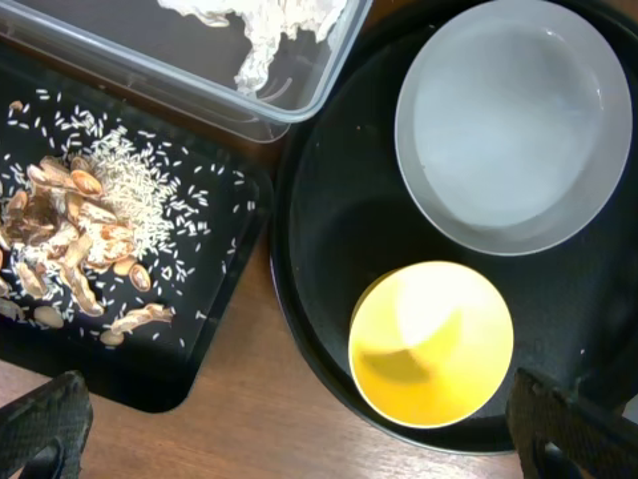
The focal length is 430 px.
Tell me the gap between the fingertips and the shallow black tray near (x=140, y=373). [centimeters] 26.8
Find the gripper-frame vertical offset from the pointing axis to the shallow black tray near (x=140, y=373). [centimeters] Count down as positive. 16.0
